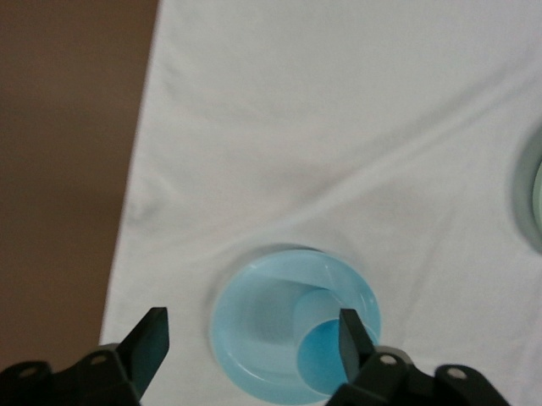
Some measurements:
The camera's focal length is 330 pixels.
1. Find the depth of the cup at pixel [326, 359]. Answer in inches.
13 in
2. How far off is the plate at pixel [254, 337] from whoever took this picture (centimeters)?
36 cm
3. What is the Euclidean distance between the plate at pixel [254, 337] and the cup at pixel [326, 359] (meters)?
0.08 m
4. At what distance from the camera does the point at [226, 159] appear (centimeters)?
33 cm
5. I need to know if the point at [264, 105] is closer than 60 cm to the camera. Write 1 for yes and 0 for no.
1
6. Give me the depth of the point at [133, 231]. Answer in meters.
0.34 m
